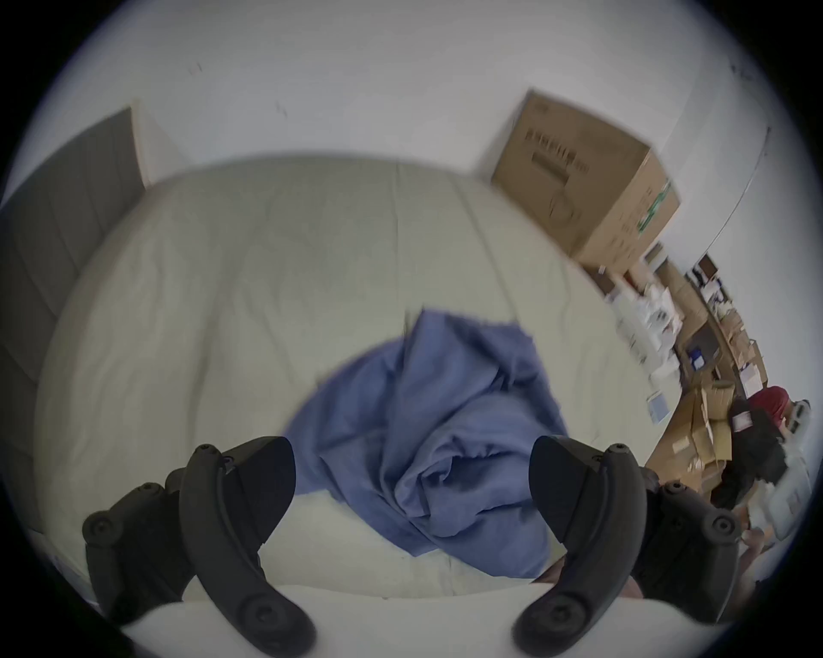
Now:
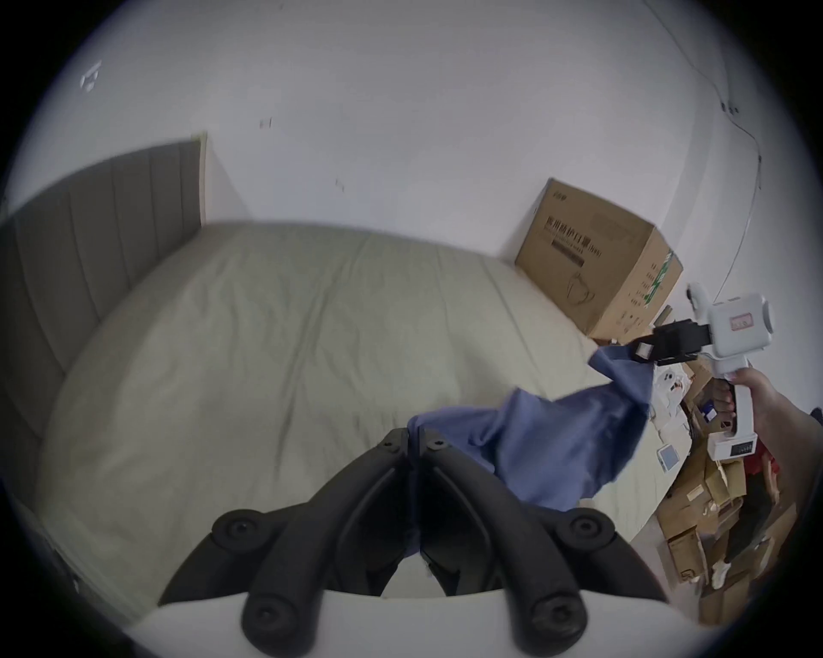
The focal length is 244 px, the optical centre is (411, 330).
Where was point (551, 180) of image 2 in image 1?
[531, 90]
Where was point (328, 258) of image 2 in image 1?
[265, 188]
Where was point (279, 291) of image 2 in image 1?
[206, 235]
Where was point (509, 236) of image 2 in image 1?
[483, 151]
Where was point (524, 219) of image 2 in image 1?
[500, 132]
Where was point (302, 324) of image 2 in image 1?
[224, 265]
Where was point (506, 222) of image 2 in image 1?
[479, 135]
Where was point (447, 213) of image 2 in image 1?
[408, 126]
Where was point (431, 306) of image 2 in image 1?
[377, 224]
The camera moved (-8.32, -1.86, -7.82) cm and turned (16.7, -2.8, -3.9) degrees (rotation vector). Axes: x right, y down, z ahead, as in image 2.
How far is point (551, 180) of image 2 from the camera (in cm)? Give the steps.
Match in image 1: (531, 90)
Lens distortion: too large to triangulate
Estimated depth: about 92.0 cm
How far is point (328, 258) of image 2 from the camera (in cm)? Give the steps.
Match in image 1: (265, 188)
Lens distortion: too large to triangulate
Estimated depth: about 66.4 cm
